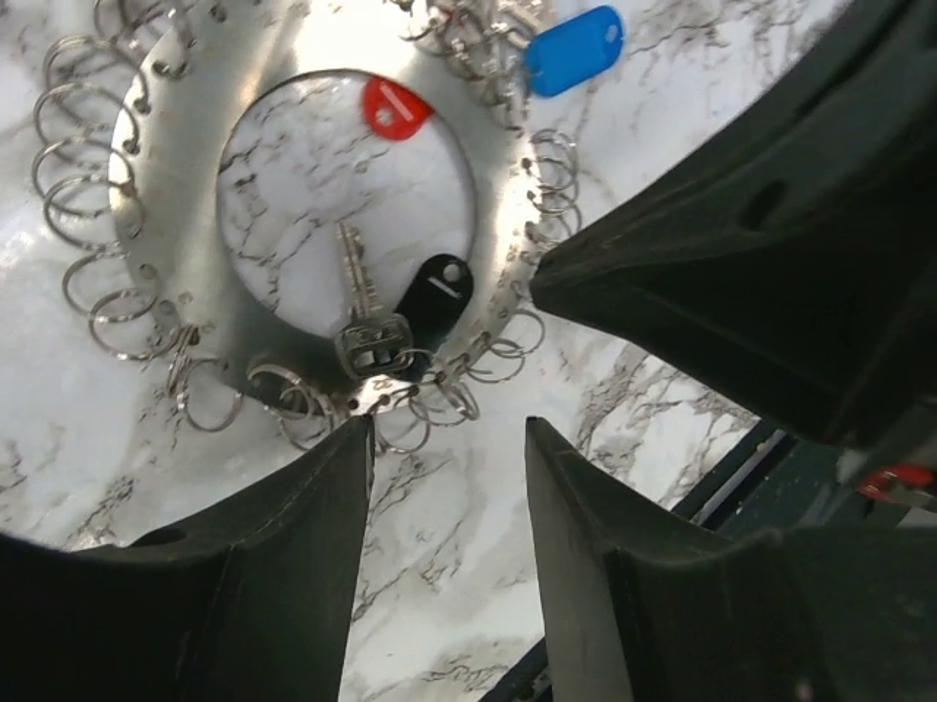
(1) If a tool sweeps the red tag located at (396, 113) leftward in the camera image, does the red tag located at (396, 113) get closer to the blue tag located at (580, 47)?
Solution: no
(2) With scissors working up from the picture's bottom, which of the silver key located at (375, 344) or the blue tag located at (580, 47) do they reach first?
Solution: the silver key
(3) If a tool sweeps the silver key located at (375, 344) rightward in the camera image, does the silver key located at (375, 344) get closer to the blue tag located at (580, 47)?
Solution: yes
